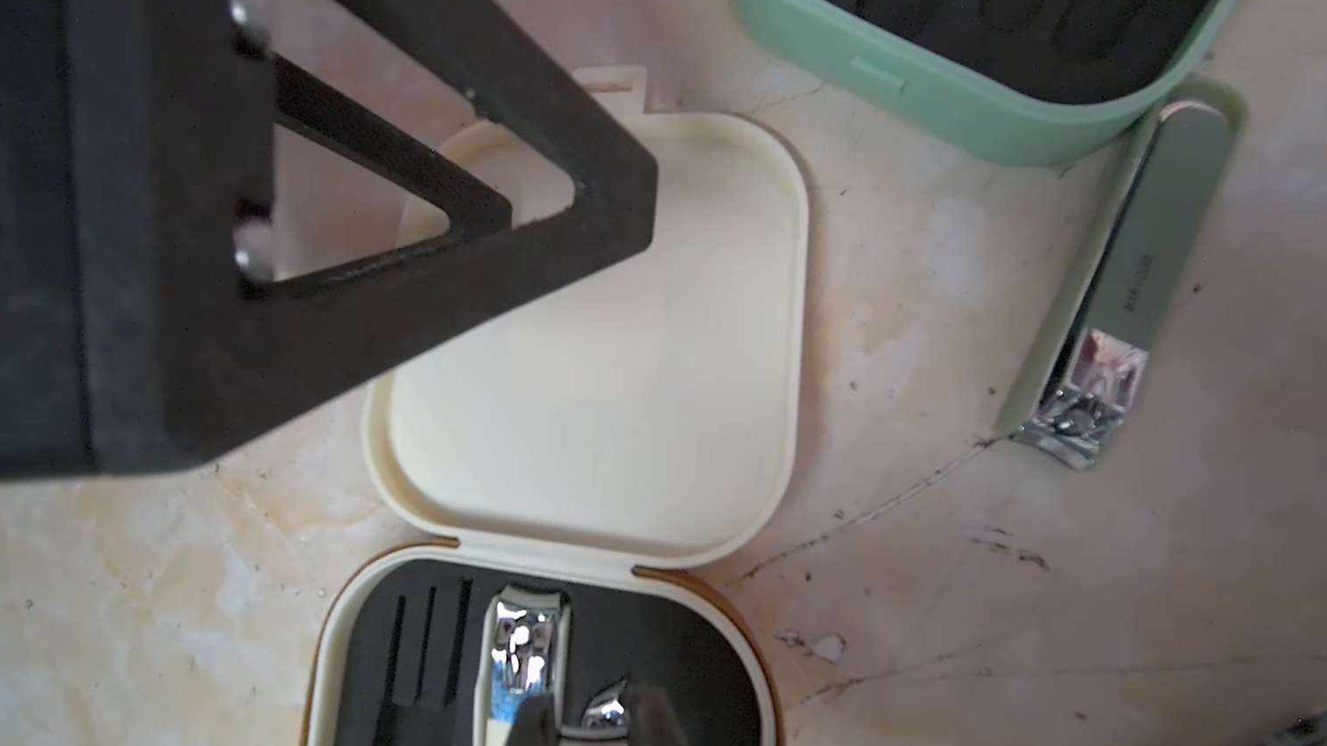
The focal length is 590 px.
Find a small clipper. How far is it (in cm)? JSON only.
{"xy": [1071, 401], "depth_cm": 12.2}
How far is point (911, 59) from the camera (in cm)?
13.4
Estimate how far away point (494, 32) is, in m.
0.08
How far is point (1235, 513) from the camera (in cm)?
12.5
